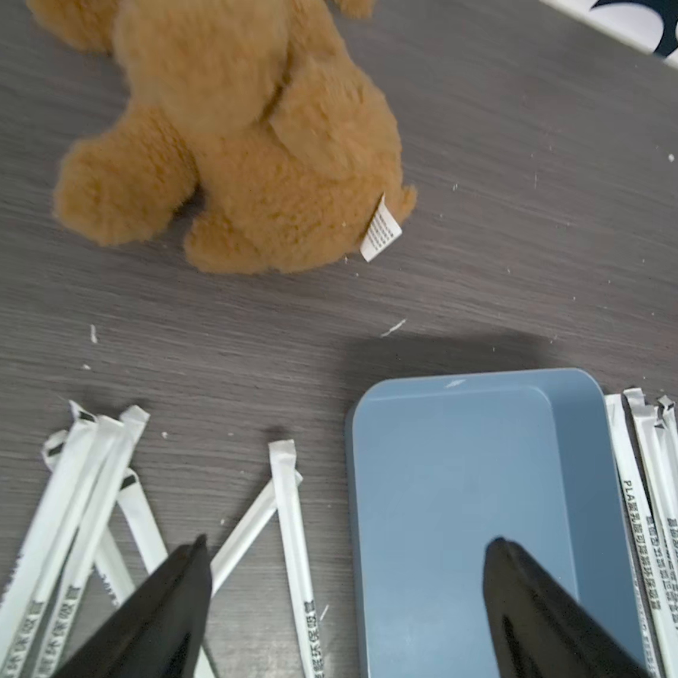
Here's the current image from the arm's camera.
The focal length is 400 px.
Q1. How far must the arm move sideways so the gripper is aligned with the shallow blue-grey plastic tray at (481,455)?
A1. Measured sideways from the fingers, the position of the shallow blue-grey plastic tray is 10.3 cm right.

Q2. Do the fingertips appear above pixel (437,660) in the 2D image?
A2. Yes.

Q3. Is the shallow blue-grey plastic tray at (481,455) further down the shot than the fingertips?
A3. No.

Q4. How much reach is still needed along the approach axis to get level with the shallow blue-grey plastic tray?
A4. The approach-axis offset between the TCP and the shallow blue-grey plastic tray is 15.6 cm.

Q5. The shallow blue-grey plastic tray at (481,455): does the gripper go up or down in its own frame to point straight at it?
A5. In gripper coordinates, pointing straight at the shallow blue-grey plastic tray at (481,455) requires the gripper to move down.

